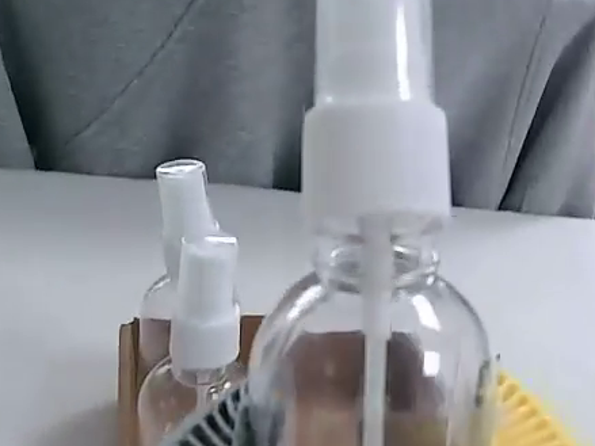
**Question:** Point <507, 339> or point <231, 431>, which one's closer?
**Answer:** Point <231, 431>, by the look of it.

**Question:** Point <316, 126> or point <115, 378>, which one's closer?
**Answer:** Point <316, 126>, by the look of it.

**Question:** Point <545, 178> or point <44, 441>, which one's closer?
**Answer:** Point <44, 441>, by the look of it.

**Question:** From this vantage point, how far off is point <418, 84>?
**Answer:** Estimated at 9.0 centimeters.

